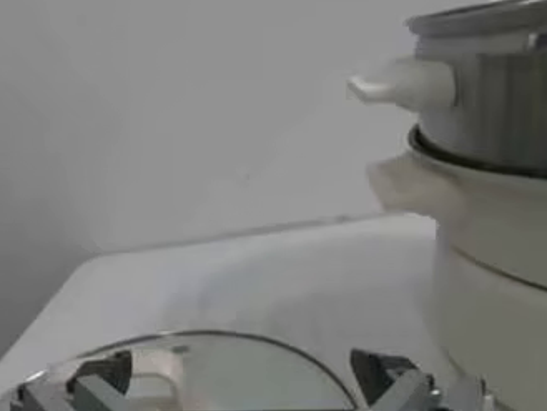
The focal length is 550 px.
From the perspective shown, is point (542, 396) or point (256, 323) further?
point (256, 323)

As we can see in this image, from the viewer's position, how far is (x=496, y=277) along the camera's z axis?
0.974ft

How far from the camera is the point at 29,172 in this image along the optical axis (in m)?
0.66

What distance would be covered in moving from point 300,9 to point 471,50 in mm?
369

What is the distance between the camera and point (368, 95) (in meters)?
0.30

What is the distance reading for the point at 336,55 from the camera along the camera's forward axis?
24.55 inches

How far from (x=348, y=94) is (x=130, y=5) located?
0.26 m

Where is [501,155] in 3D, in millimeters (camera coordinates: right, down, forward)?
(105, -23, 270)

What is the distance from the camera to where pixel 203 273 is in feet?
1.93

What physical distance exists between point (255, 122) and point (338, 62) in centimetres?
11.2

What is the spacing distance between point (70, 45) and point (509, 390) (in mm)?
549

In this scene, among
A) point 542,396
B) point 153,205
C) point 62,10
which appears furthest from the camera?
point 153,205

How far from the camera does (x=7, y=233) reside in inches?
26.76

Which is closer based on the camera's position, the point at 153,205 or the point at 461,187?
the point at 461,187

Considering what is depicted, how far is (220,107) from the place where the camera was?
638 mm

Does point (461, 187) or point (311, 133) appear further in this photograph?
point (311, 133)

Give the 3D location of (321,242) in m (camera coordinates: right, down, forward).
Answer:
(0.052, 0.042, 0.626)

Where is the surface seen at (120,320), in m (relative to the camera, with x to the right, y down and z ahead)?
(-0.145, 0.108, 0.501)

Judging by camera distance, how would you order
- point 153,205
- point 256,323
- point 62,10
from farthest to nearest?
1. point 153,205
2. point 62,10
3. point 256,323

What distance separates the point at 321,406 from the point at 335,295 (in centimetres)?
15.7

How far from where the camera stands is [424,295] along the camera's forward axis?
1.555 feet

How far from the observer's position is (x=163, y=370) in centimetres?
29.8

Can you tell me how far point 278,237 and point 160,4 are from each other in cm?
29.6
